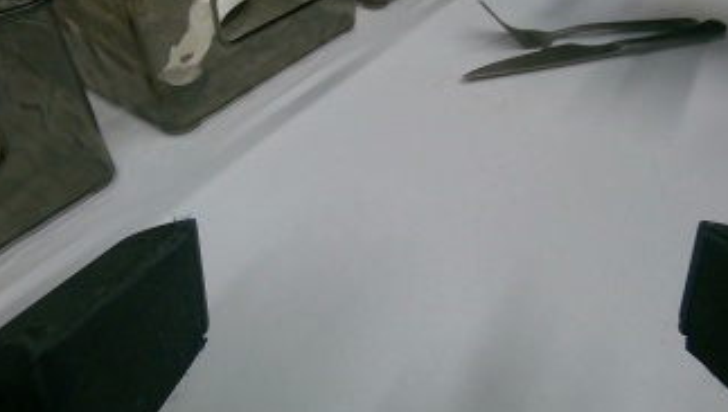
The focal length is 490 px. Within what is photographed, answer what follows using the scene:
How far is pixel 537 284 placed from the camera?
18.6 cm

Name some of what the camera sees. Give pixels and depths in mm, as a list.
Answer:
- knife (598, 50): 311 mm

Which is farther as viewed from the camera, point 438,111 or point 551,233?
point 438,111

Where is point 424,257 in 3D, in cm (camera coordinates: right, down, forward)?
(2.4, 2.1, 19.4)

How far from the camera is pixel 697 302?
2.99 inches

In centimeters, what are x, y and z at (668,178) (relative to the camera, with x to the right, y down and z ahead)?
(15.1, -1.3, 23.2)

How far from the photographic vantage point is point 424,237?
201 millimetres

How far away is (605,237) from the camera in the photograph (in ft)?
0.67

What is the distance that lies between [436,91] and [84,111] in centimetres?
17.1

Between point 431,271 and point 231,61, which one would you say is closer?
point 431,271

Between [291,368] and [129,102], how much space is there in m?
0.15

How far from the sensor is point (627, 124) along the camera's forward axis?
0.26m

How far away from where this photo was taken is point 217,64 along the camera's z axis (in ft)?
0.77

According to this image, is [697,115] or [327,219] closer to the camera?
[327,219]

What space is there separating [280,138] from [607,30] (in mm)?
252

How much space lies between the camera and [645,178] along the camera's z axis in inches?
9.10

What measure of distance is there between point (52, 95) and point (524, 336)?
0.19 meters

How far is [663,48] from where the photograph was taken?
324mm
